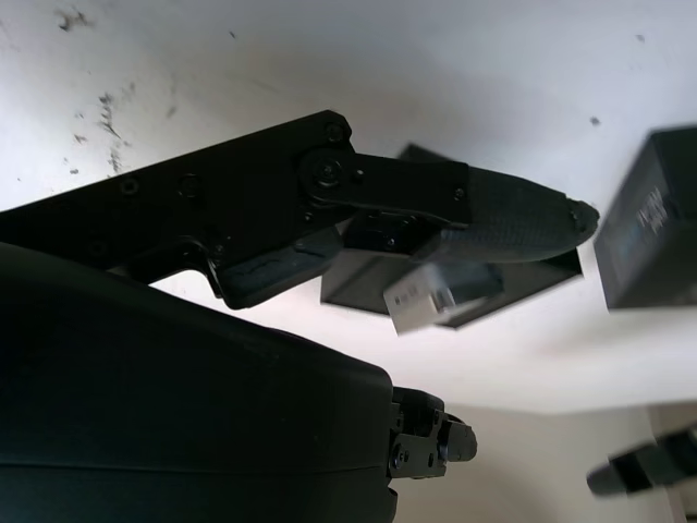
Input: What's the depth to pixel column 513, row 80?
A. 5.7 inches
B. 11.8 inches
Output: A.
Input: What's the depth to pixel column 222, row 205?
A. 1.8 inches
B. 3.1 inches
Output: B.
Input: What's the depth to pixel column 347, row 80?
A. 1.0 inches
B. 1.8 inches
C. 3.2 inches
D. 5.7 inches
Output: D.
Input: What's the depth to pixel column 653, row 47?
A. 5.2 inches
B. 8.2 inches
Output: A.
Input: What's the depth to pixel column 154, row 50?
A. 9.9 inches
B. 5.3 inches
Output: B.
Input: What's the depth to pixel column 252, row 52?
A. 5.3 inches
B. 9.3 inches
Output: A.
